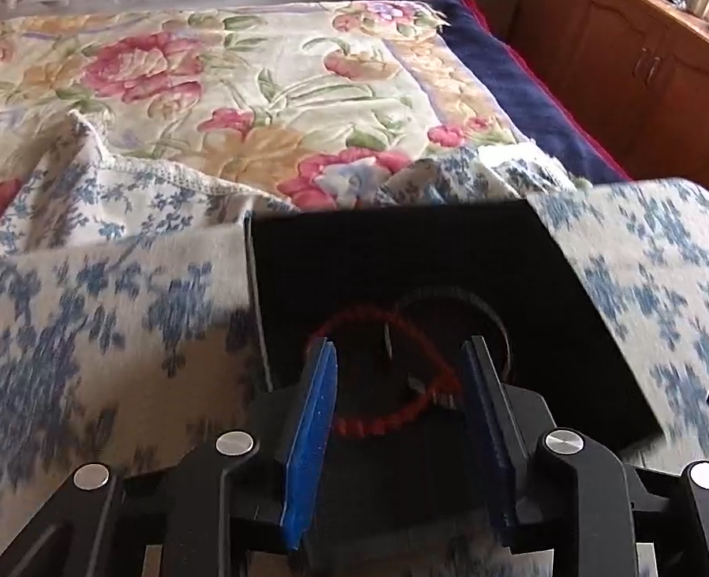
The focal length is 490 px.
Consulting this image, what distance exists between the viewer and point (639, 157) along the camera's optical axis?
126.5 cm

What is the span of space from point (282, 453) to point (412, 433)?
0.397ft

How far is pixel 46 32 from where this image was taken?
34.60 inches

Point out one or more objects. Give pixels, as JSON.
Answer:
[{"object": "red cord bracelet", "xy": [381, 380]}]

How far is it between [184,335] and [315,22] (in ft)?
3.53

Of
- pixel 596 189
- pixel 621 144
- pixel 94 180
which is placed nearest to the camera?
pixel 596 189

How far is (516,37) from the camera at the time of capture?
5.309 feet

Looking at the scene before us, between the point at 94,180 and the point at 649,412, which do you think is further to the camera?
the point at 94,180

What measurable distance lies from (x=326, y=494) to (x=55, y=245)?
483 millimetres

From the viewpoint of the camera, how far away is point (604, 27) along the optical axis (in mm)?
1234

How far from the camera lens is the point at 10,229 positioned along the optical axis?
521mm

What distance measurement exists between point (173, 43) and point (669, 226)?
3.346 ft

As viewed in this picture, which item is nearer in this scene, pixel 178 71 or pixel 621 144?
pixel 178 71

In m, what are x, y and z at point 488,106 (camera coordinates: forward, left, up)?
(0.923, -0.274, 0.371)

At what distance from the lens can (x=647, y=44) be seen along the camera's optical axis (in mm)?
1108

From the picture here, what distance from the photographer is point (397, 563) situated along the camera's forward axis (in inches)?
6.39

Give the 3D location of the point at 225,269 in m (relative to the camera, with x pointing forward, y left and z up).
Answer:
(0.236, 0.064, 0.008)

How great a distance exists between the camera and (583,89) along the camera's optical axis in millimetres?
1402
